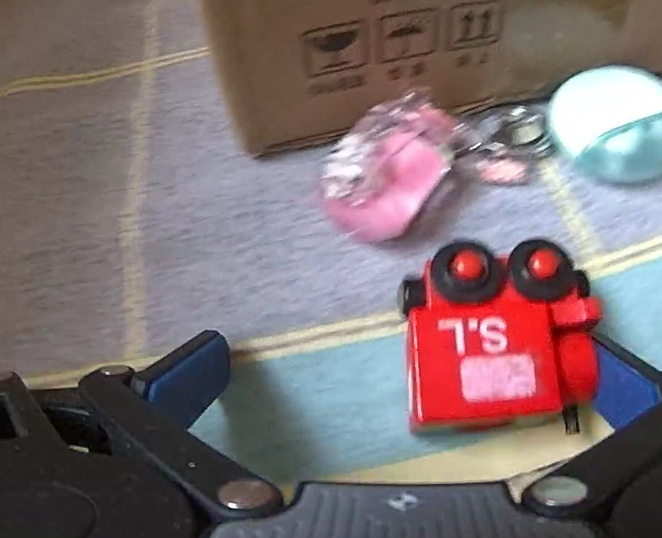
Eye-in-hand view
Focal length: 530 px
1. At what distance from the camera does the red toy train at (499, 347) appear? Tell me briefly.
The red toy train at (499, 347) lies at roughly 12.6 centimetres from the camera.
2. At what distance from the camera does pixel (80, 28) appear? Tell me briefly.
Pixel (80, 28) lies at roughly 25.0 centimetres from the camera.
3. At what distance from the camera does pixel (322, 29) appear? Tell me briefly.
Pixel (322, 29) lies at roughly 14.9 centimetres from the camera.
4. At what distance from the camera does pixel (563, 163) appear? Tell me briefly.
Pixel (563, 163) lies at roughly 18.1 centimetres from the camera.
